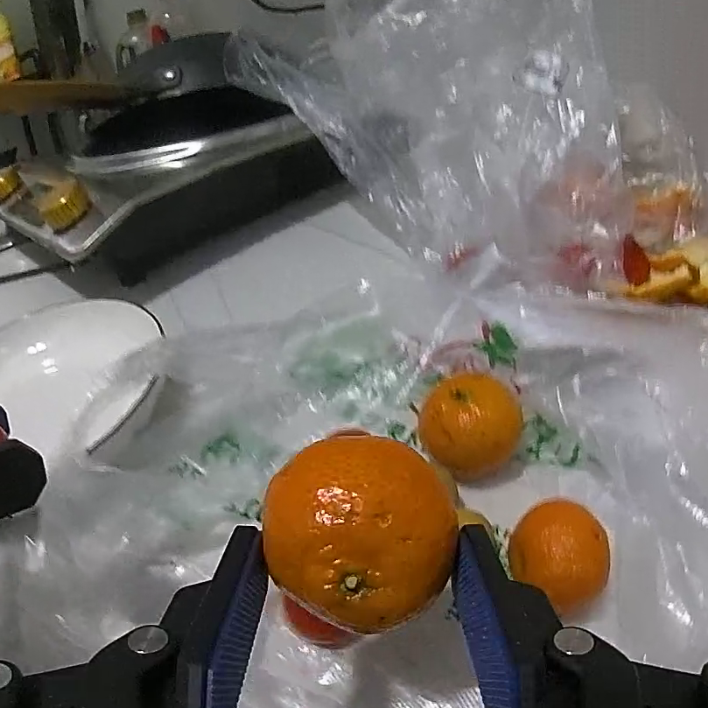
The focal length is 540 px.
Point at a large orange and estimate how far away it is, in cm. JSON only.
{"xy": [358, 513], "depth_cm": 10.1}
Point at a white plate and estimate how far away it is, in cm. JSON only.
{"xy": [42, 367], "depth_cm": 31.2}
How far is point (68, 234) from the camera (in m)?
0.334
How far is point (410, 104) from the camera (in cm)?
31.7
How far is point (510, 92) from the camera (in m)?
0.298
